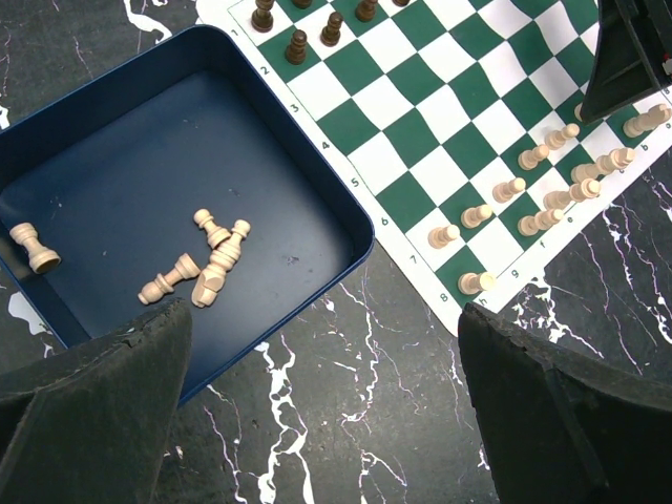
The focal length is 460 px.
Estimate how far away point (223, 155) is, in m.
0.33
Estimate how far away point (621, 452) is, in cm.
6.6
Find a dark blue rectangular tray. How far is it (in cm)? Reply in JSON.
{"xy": [173, 139], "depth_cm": 32.3}
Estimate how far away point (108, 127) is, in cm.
31.5
